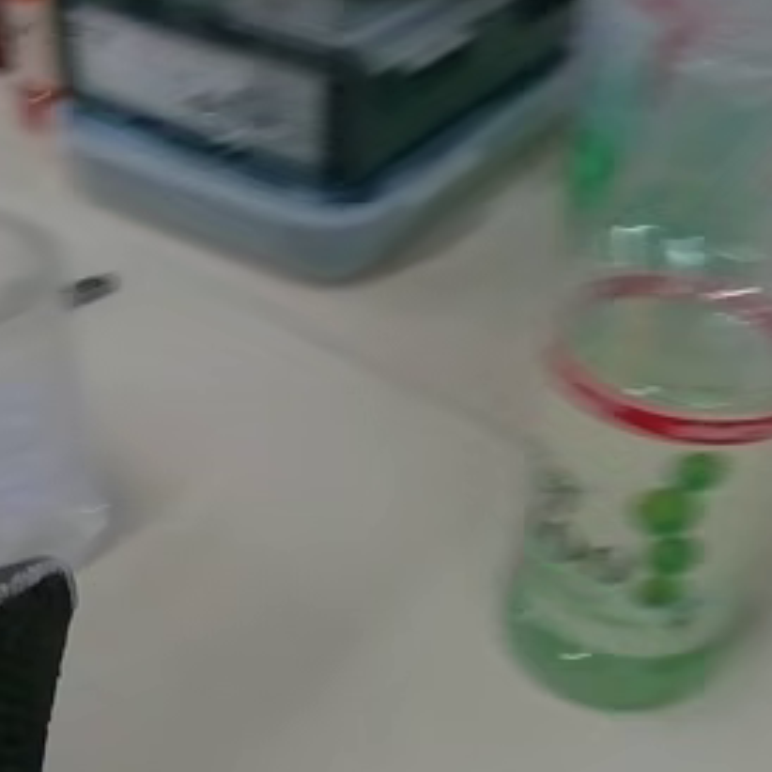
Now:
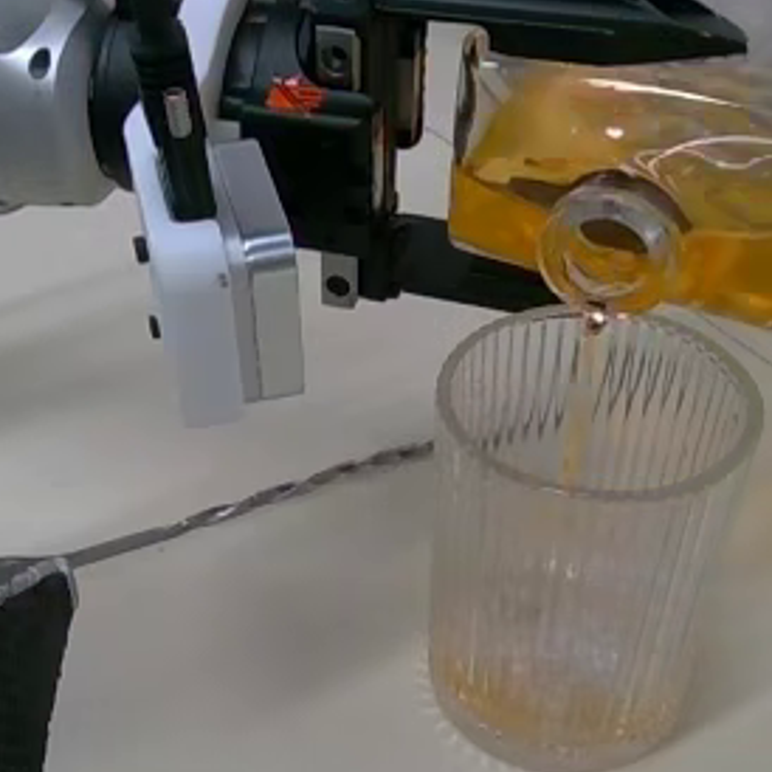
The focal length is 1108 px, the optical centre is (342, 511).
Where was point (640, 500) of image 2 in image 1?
out of view
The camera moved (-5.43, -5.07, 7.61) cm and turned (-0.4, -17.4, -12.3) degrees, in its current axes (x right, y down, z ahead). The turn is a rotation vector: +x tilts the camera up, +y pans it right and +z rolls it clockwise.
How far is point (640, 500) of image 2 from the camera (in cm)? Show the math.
In image 1: out of view, so can't triangulate
Depth by eye ≈ 20.6 cm
